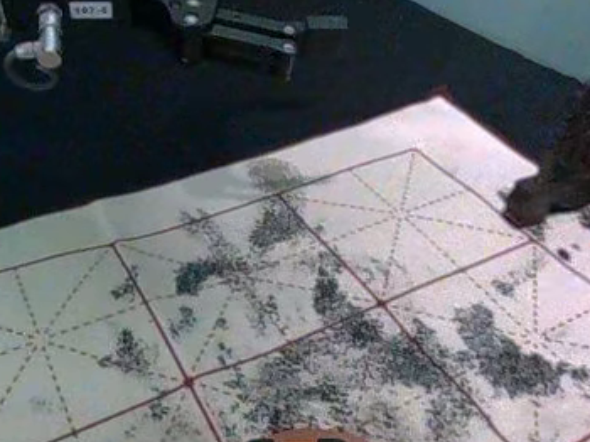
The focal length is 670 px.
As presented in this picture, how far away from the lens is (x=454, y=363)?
28.7 centimetres

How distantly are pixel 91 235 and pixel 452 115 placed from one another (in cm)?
24.9

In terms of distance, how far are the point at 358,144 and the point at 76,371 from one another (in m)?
0.227

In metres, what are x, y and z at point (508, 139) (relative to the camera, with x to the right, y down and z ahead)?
(0.135, -0.052, 0.431)

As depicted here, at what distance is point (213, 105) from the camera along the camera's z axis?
457 millimetres

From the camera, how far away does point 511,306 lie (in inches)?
12.41

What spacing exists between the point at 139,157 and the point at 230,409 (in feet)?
0.632

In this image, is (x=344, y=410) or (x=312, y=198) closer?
(x=344, y=410)

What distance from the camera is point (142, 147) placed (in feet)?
1.353

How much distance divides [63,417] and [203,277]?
3.77 inches

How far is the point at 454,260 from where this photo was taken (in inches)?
13.34

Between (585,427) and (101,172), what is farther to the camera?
(101,172)

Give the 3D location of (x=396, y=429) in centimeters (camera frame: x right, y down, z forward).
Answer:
(4.0, 8.3, 26.1)

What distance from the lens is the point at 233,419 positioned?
26.2 centimetres

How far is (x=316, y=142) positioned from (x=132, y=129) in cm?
11.9

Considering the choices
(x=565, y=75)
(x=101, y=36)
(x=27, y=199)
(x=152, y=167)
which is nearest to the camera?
(x=27, y=199)

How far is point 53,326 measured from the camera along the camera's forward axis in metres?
0.296

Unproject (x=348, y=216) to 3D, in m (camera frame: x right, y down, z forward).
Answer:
(0.029, -0.002, 0.366)

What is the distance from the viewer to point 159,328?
0.297 metres

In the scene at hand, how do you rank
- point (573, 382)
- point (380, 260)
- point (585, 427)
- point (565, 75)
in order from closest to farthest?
point (585, 427), point (573, 382), point (380, 260), point (565, 75)

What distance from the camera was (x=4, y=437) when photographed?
251 millimetres

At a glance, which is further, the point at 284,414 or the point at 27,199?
the point at 27,199

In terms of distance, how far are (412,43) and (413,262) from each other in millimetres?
262
